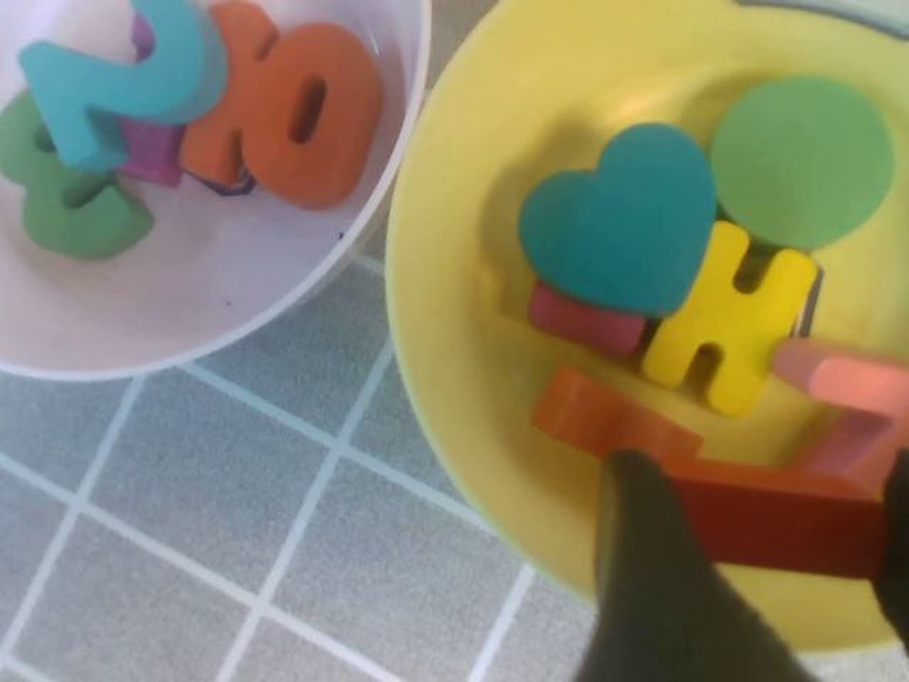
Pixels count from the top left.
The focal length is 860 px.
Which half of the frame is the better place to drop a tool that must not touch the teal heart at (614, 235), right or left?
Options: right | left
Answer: left
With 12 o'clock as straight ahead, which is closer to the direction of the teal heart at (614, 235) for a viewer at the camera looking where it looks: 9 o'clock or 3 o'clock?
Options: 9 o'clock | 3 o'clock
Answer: 3 o'clock
